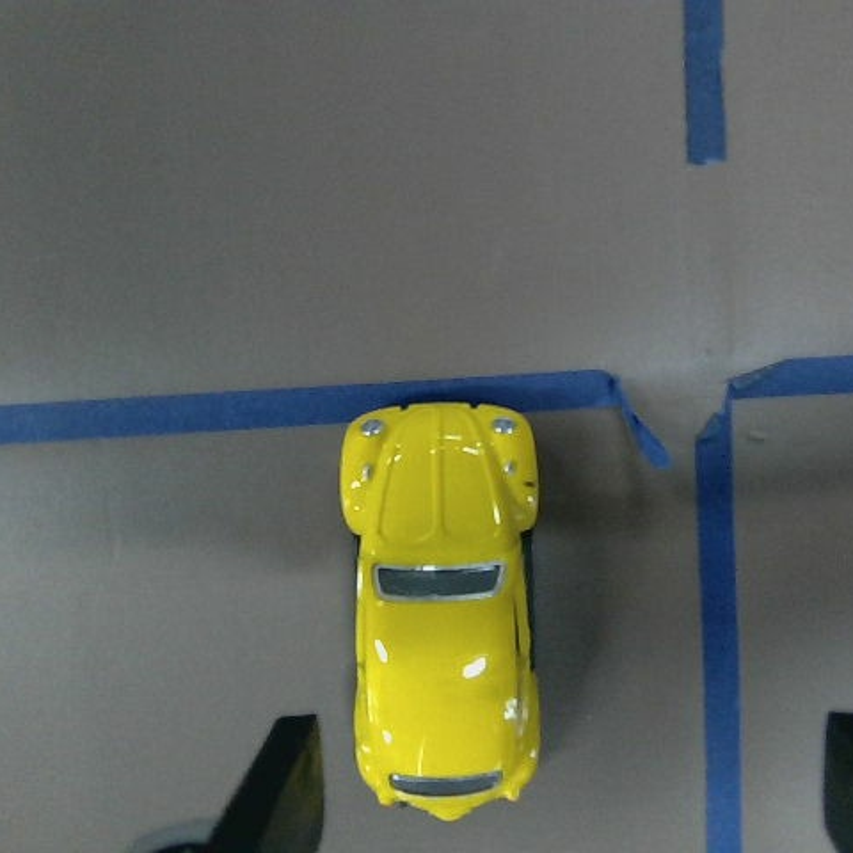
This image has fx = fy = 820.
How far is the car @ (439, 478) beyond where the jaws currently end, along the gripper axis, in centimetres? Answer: 4.1cm
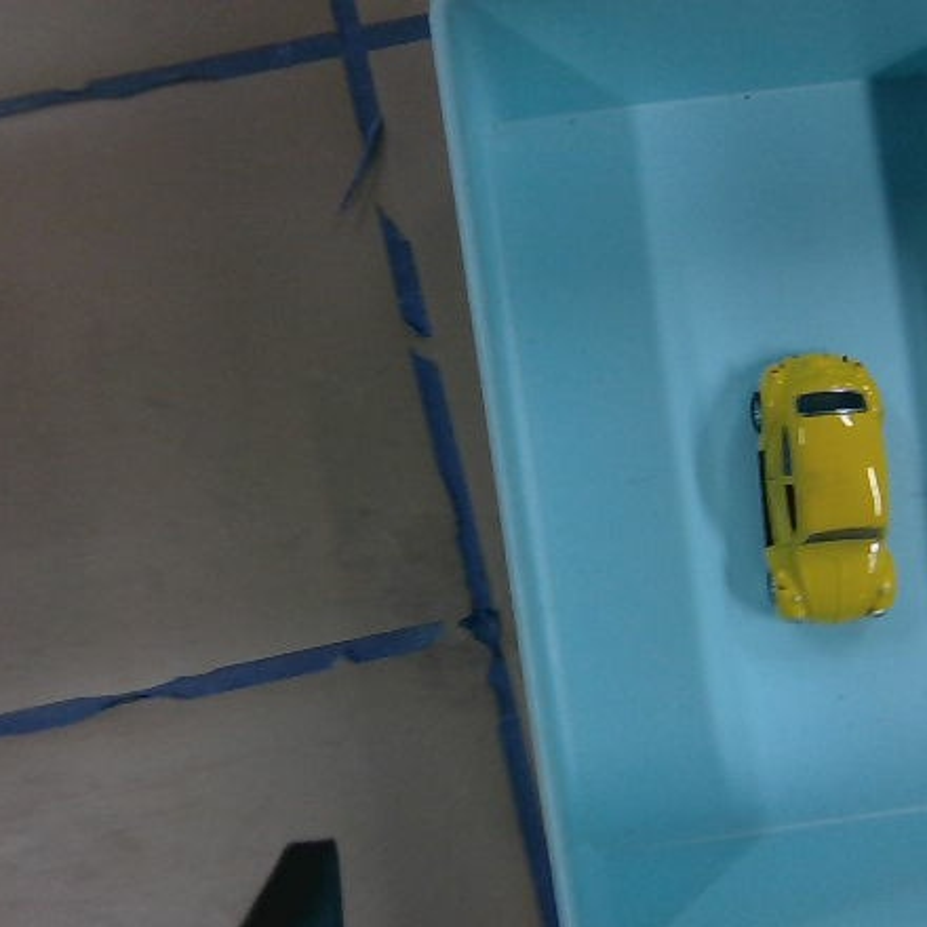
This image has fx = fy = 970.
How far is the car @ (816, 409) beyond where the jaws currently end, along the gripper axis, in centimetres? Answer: 20.7cm
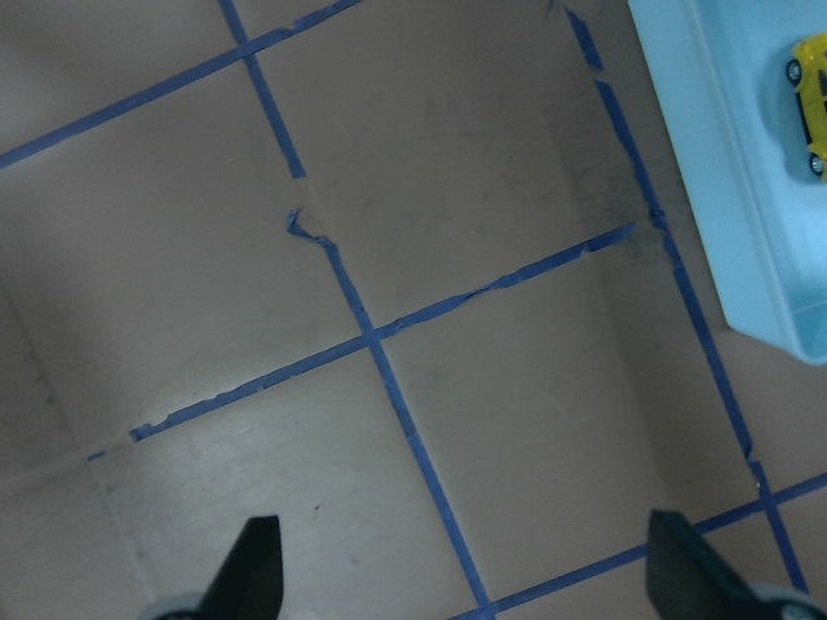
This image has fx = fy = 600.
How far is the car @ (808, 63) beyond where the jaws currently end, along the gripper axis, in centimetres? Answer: 27.5cm
